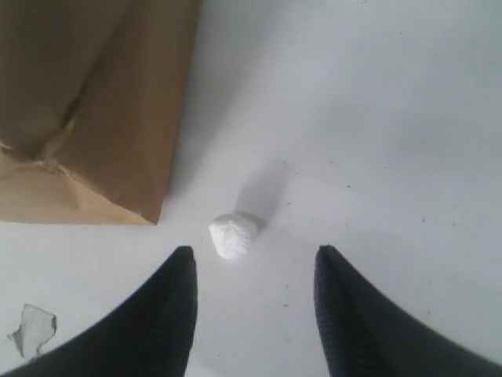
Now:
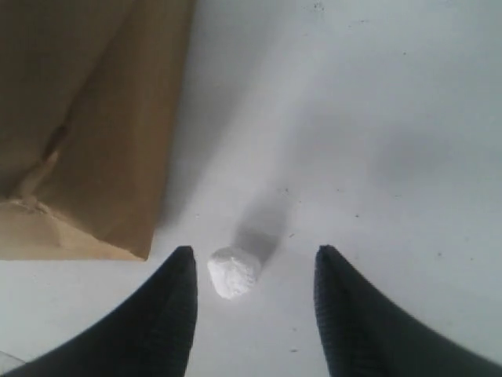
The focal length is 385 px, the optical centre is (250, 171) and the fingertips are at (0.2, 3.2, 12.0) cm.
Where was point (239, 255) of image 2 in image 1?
[237, 219]
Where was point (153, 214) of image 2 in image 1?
[161, 183]
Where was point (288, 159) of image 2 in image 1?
[287, 136]
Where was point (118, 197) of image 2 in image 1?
[128, 165]
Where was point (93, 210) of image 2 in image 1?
[106, 175]
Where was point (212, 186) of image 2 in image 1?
[216, 160]
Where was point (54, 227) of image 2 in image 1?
[72, 188]
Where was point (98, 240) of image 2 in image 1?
[111, 203]
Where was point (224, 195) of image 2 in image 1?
[227, 168]
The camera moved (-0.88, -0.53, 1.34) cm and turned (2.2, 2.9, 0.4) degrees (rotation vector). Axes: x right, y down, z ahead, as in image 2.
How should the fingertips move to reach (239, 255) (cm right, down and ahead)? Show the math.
In image 1: (237, 219)
Lens distortion: small
Corrected for the turn = (237, 219) rotated by (-2.2, -2.9, -0.4) degrees = (218, 234)
Disparity in x = 218 - 239 = -21 px
Pixels from centre = 218 - 250 = -32 px
Depth = (focal length * move right - pixels from centre * move ahead) / disparity = (385 * (-0.88) - (-32) * 1.34) / (-21) = (-338.8 - (-42.88)) / (-21) = -295.92 / (-21) = 14.1 cm
Right of the camera = (x - centre x) * depth / focal length = (239 - 250) * 14.1 / 385 = -0.4 cm
Down from the camera = (y - centre y) * depth / focal length = (255 - 171) * 14.1 / 385 = 3.1 cm
Offset = (right, down, depth) - fingertips = (-0.4, 3.1, 14.1) - (0.2, 3.2, 12.0) = (-0.6, -0.1, 2.1) cm
If I closed now, would that point be between the fingertips? no
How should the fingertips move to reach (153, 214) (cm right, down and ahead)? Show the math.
In image 1: (161, 183)
Lens distortion: small
Corrected for the turn = (161, 183) rotated by (-2.2, -2.9, -0.4) degrees = (140, 199)
Disparity in y = 199 - 214 = -15 px
Pixels from centre = 199 - 171 = 28 px
Depth = (focal length * move down - pixels from centre * move ahead) / disparity = (385 * (-0.53) - 28 * 1.34) / (-15) = (-204.05 - 37.52) / (-15) = -241.57 / (-15) = 16.1 cm
Right of the camera = (x - centre x) * depth / focal length = (153 - 250) * 16.1 / 385 = -4.1 cm
Down from the camera = (y - centre y) * depth / focal length = (214 - 171) * 16.1 / 385 = 1.8 cm
Offset = (right, down, depth) - fingertips = (-4.1, 1.8, 16.1) - (0.2, 3.2, 12.0) = (-4.3, -1.4, 4.1) cm
If I closed now, would that point be between the fingertips? no
